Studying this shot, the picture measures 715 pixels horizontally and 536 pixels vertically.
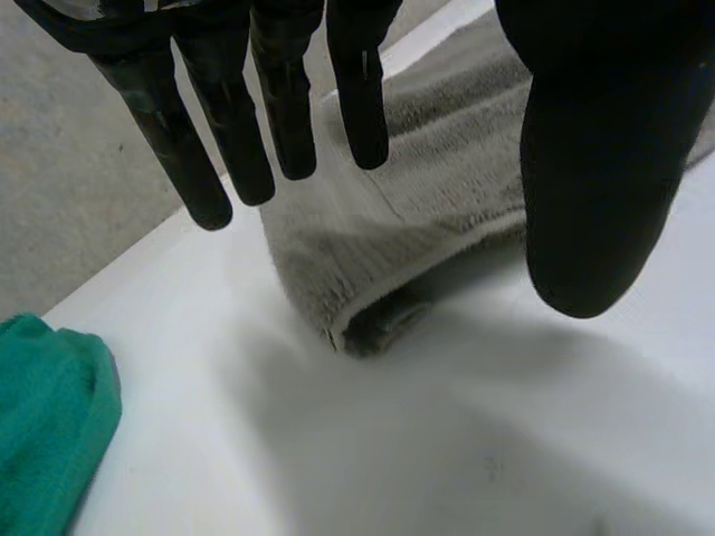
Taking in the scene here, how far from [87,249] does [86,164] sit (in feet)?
0.34

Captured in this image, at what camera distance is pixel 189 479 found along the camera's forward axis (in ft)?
0.55

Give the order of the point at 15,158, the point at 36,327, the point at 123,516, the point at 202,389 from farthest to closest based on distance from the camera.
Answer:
1. the point at 15,158
2. the point at 36,327
3. the point at 202,389
4. the point at 123,516

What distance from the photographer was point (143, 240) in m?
0.55

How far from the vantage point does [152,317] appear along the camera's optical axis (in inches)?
12.03

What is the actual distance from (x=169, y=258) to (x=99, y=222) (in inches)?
8.20

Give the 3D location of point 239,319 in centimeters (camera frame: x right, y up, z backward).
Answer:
(-6.5, -2.6, -24.0)

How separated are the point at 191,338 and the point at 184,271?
0.368 ft

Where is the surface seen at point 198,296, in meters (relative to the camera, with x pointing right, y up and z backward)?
(-0.106, -0.016, -0.291)

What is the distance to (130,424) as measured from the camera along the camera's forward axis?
213 millimetres

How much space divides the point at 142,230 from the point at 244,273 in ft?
1.18

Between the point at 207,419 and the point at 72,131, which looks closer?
the point at 207,419

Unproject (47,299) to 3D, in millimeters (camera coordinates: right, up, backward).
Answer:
(-379, -34, -529)

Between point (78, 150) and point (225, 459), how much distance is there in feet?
1.65

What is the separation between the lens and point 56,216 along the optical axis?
51.9cm

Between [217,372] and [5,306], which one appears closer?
[217,372]

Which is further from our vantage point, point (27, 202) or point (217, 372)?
point (27, 202)

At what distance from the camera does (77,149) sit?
518 millimetres

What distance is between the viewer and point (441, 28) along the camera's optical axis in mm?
607

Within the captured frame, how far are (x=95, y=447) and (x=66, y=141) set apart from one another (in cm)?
44.8

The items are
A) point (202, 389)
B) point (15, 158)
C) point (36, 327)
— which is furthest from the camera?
point (15, 158)

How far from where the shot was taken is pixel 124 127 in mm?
540

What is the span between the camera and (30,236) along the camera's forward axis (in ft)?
1.67
